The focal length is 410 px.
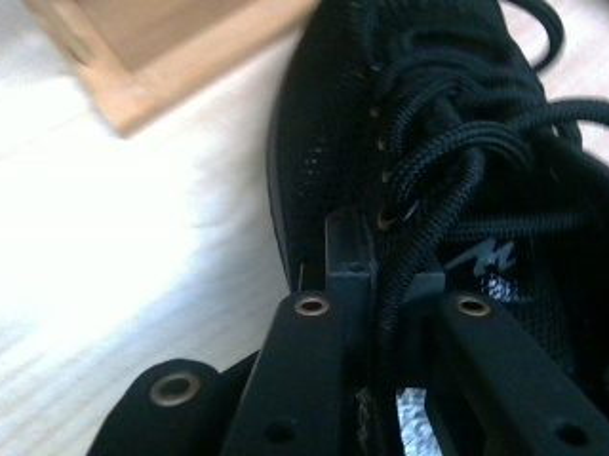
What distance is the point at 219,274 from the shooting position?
18.3 centimetres

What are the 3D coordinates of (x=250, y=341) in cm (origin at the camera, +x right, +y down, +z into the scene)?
(-2.2, 4.8, 17.5)

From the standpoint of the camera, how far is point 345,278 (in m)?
0.081

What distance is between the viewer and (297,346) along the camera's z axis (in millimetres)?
64

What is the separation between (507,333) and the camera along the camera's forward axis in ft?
0.214

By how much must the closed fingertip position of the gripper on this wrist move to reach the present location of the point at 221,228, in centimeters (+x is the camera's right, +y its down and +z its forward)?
(-5.3, -0.7, 7.6)

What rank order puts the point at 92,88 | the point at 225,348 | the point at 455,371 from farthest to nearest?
the point at 92,88 → the point at 225,348 → the point at 455,371

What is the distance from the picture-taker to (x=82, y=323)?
179 mm

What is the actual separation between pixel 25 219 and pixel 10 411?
0.262ft

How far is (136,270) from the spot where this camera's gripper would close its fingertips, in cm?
11.5

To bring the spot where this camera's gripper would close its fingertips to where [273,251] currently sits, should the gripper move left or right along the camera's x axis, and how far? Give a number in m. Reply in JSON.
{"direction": "left", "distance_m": 0.030}

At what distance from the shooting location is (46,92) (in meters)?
0.206

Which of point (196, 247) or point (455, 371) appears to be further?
point (196, 247)

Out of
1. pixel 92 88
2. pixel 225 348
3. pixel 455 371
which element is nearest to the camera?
pixel 455 371

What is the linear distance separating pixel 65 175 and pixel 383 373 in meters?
0.178

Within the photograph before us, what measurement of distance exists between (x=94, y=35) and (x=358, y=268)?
19.3cm

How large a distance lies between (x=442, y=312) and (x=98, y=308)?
157 millimetres

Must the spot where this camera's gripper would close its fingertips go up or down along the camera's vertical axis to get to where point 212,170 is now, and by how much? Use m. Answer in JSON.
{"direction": "up", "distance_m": 0.035}

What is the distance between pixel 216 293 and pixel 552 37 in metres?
0.217

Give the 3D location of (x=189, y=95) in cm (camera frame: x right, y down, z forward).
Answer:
(-5.5, -6.4, 20.2)

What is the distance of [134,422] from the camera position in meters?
0.054

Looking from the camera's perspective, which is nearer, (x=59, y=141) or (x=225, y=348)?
(x=225, y=348)

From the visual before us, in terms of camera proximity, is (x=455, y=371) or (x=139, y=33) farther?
(x=139, y=33)

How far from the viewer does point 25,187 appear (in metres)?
0.194

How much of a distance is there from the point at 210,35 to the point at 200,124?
43 millimetres

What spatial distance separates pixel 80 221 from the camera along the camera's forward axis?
0.623ft

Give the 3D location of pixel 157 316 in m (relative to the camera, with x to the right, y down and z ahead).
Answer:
(-0.062, 0.038, 0.179)
